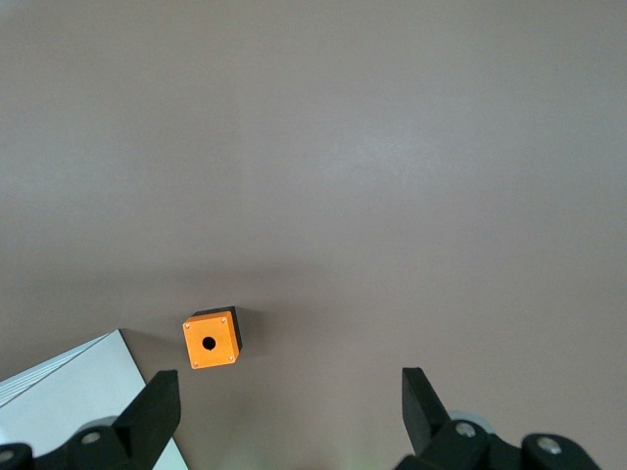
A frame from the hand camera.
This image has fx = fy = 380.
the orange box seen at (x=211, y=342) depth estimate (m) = 0.60
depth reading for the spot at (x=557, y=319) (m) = 0.65
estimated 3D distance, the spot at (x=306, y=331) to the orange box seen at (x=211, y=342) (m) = 0.16
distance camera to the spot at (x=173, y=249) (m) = 0.65
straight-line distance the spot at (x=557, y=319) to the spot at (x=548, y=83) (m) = 0.40
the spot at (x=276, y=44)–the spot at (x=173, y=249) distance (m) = 0.38
